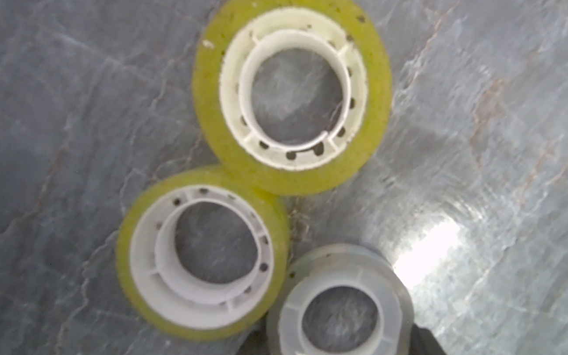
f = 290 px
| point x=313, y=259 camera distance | 93 mm |
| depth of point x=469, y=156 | 86 mm |
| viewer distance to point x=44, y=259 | 102 mm |
